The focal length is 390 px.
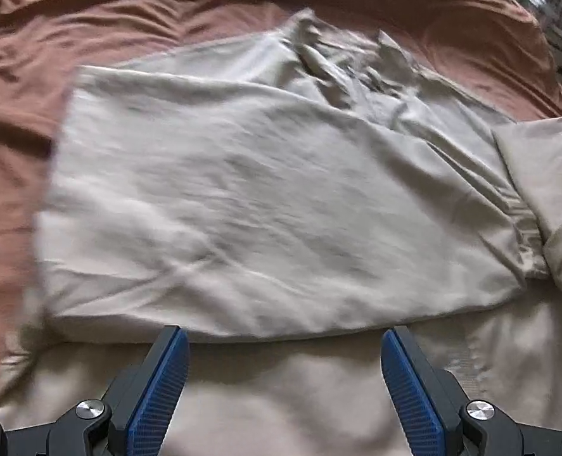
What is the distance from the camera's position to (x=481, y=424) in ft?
0.217

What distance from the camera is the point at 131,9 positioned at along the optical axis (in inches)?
17.49

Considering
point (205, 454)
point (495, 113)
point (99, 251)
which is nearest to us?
point (205, 454)

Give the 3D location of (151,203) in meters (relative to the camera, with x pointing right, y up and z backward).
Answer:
(-0.092, 0.017, -0.267)

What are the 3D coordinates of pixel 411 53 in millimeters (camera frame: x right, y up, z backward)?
(207, 277, -548)

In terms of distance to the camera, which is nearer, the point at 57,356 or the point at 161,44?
the point at 57,356

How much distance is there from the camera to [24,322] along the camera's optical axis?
19.1cm

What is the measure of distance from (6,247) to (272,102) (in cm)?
26.4

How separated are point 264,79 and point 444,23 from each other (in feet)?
1.505

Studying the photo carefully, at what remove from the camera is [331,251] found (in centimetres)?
28.4

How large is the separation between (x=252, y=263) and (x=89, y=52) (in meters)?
0.332

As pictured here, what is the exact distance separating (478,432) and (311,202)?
0.816 feet

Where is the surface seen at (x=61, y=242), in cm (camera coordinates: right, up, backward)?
(-14.2, -1.0, -22.4)

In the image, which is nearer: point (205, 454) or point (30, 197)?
point (205, 454)

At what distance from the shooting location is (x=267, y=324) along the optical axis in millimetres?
237

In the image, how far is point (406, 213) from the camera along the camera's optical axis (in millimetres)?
329

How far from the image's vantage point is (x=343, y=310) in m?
0.257

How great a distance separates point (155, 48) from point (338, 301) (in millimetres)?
359

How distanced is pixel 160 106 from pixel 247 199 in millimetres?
131

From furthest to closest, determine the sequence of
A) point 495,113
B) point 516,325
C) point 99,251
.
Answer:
point 495,113 > point 516,325 > point 99,251

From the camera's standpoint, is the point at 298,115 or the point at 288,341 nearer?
the point at 288,341

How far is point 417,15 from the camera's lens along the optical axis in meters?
0.597

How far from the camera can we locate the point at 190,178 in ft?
0.944
